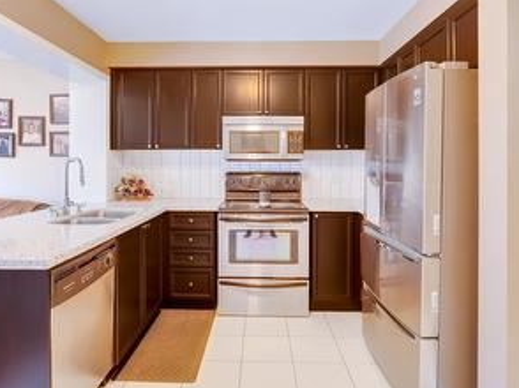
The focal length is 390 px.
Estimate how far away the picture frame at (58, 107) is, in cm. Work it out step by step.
Edge pixels: (59, 93), (59, 125)
Actual size ≈ 36.4 cm
Size in pixels = 125 − 93 = 32 px
Depth = focal length × actual size ÷ size in pixels = 390 × 36.4 ÷ 32 = 443.6 cm
